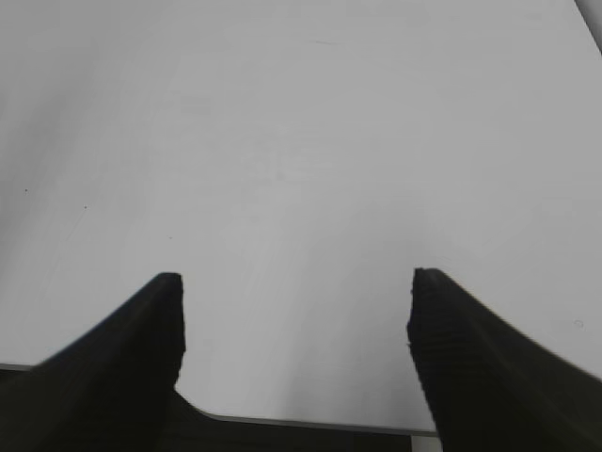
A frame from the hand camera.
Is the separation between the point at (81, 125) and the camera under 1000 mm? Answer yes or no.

Yes

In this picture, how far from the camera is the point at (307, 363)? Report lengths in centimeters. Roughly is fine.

Approx. 35 cm

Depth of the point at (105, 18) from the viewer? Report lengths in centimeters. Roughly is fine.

Approx. 61 cm

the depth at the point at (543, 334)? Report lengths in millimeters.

Approx. 360 mm

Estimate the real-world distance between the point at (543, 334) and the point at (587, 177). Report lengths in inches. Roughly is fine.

Approx. 7 in

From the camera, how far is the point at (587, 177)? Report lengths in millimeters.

Approx. 449 mm

